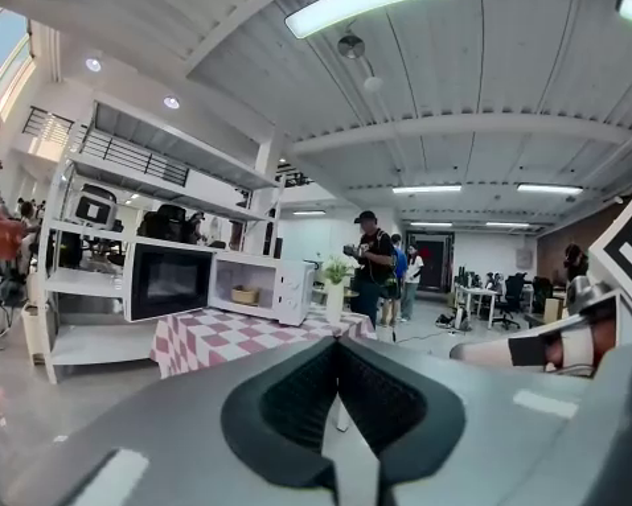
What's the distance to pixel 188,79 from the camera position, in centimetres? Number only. 149.6
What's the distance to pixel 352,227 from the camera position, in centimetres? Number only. 475.4
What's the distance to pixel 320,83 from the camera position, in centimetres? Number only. 173.9
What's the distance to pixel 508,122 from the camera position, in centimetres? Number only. 131.0
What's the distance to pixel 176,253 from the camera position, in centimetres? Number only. 64.5
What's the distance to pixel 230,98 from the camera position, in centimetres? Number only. 198.1
